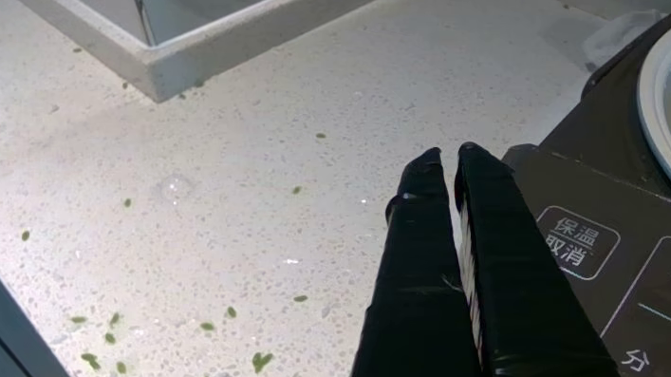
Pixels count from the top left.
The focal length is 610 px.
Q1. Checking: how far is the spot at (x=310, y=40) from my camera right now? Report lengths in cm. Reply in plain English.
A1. 61.5 cm or so.

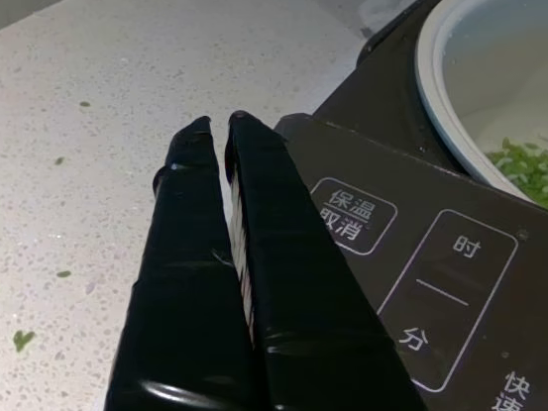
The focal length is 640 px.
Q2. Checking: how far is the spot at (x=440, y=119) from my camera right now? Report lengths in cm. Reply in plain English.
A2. 25.4 cm or so.

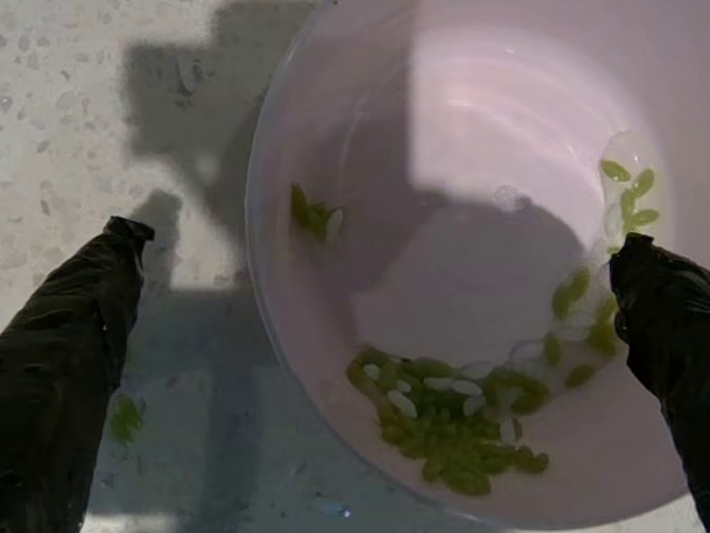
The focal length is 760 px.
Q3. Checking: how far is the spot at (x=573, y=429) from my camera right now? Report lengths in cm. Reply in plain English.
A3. 18.1 cm or so.

